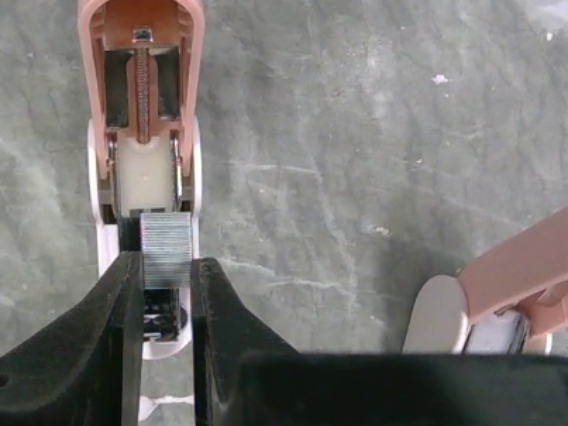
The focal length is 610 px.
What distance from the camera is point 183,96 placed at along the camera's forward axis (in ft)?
0.424

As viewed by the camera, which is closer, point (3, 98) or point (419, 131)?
point (3, 98)

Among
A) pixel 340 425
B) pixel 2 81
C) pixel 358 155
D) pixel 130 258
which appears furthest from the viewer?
pixel 358 155

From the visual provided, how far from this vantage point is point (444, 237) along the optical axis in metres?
0.191

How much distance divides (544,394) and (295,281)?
14.7cm

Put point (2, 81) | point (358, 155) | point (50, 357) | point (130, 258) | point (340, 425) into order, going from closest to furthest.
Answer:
1. point (340, 425)
2. point (50, 357)
3. point (130, 258)
4. point (2, 81)
5. point (358, 155)

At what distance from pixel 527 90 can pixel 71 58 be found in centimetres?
13.3

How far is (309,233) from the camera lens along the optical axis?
181mm

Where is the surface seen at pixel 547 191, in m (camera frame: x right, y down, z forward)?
(0.078, -0.007, 0.197)

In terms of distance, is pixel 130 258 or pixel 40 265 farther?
pixel 40 265

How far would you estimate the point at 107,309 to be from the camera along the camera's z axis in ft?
0.333

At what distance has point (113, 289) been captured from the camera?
0.368 ft

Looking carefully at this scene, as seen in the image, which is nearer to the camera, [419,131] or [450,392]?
[450,392]

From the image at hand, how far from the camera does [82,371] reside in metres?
0.074

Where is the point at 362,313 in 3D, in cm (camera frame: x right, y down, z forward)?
(2.2, 3.0, 18.8)

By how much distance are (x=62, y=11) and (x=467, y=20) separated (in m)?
0.115

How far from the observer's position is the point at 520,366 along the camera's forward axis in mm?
37

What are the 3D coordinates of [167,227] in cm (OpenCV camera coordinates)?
(-2.9, 0.4, 14.9)

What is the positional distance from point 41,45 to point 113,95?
46 mm

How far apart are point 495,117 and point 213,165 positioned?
8.5 cm

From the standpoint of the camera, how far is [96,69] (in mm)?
113

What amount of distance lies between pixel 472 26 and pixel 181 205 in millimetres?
102

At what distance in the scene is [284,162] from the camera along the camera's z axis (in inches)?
6.95
